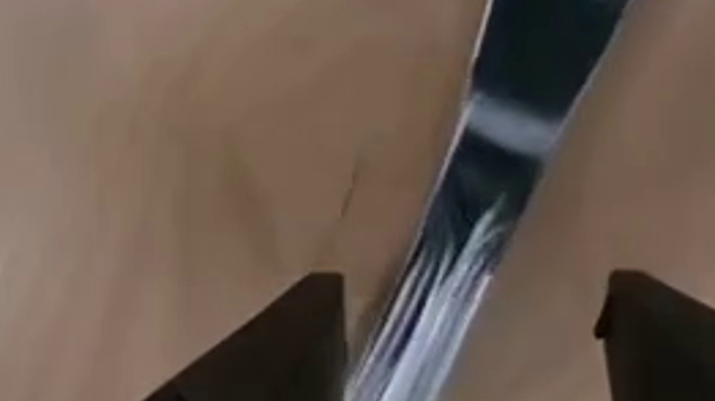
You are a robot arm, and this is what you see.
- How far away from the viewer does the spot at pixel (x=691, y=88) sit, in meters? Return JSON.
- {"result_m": 0.105}
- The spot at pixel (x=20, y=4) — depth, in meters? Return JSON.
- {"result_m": 0.104}
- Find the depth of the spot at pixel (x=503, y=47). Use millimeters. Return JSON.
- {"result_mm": 103}
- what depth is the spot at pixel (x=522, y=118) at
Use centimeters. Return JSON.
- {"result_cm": 10.6}
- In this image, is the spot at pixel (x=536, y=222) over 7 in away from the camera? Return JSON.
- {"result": false}
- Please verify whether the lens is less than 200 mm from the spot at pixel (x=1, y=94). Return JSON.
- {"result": true}
